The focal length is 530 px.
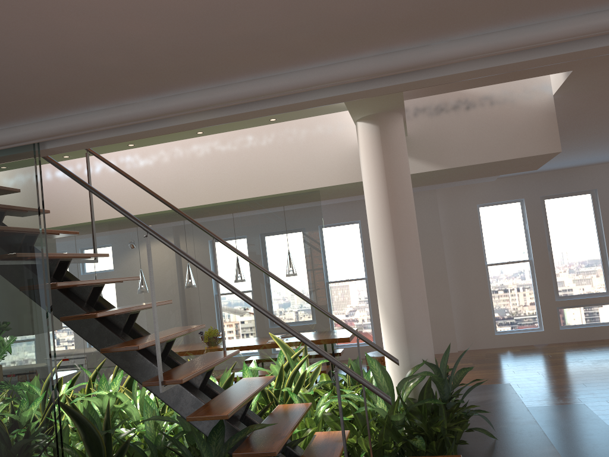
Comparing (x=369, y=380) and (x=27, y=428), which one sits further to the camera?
(x=369, y=380)

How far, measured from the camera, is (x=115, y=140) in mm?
2335

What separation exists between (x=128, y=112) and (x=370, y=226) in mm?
1900

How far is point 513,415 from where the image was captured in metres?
3.86

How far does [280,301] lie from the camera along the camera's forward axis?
15.0ft

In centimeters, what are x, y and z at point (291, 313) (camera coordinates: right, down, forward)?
(-12, 73, 454)

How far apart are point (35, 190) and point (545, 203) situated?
26.3ft

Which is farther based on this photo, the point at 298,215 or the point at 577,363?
the point at 577,363

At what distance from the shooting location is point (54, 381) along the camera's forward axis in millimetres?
2252

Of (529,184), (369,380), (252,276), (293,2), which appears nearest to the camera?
(293,2)

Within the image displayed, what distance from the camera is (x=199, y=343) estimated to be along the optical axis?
4.70 meters

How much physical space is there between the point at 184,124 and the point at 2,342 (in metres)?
1.22

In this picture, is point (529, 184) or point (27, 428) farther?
point (529, 184)

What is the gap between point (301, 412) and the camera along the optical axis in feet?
9.23

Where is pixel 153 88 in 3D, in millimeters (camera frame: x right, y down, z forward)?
(-571, -526, 1989)

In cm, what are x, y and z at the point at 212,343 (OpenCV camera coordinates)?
(-82, 102, 468)

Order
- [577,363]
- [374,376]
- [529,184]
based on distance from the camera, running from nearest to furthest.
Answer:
[374,376] → [577,363] → [529,184]

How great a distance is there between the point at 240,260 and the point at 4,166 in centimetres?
252

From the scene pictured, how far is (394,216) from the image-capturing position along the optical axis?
3433 mm

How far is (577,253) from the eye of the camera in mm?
8373

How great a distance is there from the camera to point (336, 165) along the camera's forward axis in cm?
437

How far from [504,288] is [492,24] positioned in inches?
295

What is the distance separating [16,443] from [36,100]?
1.43 metres
